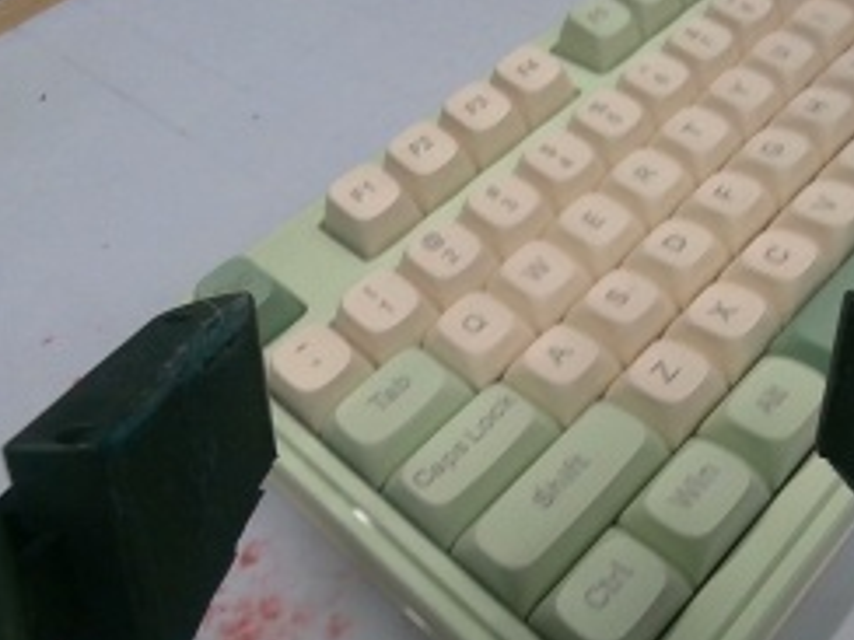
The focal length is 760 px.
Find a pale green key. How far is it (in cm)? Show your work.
Pixel: (565, 498)
Endpoints: (487, 583), (636, 421)
Apparent span = sqrt((636 - 487)**2 + (583 - 421)**2) = 220 px
True span ~ 3.9 cm
Depth = focal length * true span / apparent span = 760 * 3.9 / 220 = 13.5 cm
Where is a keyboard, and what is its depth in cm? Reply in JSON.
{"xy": [771, 138], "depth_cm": 17.7}
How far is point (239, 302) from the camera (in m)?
0.101
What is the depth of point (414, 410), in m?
0.147
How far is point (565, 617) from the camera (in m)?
0.121
